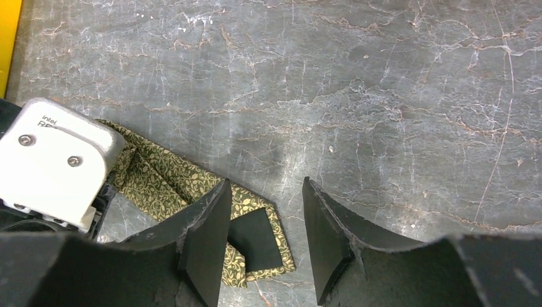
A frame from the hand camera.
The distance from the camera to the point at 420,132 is one hundred ninety-four millimetres.
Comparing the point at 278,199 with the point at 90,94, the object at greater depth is the point at 90,94.
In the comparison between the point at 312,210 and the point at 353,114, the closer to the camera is the point at 312,210.
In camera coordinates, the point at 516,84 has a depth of one hundred seventy-four millimetres.
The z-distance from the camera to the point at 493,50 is one hundred seventy-nine millimetres.
